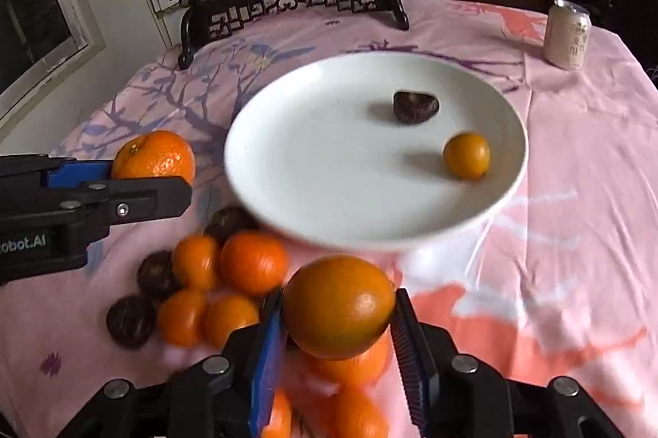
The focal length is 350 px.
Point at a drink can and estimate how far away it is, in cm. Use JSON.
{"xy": [569, 23], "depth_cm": 32.8}
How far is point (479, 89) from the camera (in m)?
0.304
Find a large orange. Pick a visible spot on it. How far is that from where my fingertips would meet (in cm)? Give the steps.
Where the fingertips would meet: pixel (344, 307), depth ≈ 12.9 cm
Large orange: pixel (338, 300), depth ≈ 10.1 cm
Ahead = object depth - fingertip depth = 10.1 - 12.9 = -2.8 cm
Right of the fingertips ≈ -0.2 cm
Down from the fingertips ≈ -1.0 cm
Straight-line distance = sqrt(ahead^2 + right^2 + down^2) = sqrt((-2.8)^2 + (-0.2)^2 + (-1.0)^2) = 3.0 cm
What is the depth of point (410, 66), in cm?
34.7
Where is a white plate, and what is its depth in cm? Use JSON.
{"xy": [319, 160], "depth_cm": 29.7}
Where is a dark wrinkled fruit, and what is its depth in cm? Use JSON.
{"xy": [131, 315], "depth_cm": 20.2}
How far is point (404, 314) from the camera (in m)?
0.100
